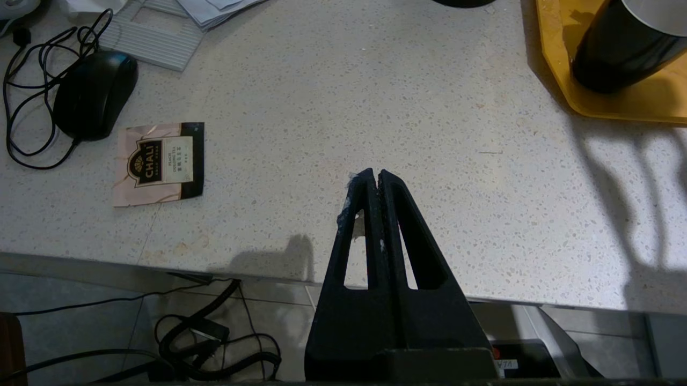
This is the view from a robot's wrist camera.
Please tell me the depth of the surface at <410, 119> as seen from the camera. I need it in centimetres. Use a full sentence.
The distance between the lens and the surface at <410, 119> is 39.2 cm.

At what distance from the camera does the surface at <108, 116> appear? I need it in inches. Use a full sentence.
From the viewpoint of this photo, the surface at <108, 116> is 14.7 in away.

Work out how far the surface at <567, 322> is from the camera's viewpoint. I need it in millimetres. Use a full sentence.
The surface at <567, 322> lies at roughly 1113 mm from the camera.

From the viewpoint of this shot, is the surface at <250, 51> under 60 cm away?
yes

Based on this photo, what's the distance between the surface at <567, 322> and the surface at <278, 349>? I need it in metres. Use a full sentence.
The straight-line distance between the surface at <567, 322> and the surface at <278, 349> is 0.922 m.

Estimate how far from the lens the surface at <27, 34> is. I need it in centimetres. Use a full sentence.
Looking through the camera, the surface at <27, 34> is about 42.3 cm away.

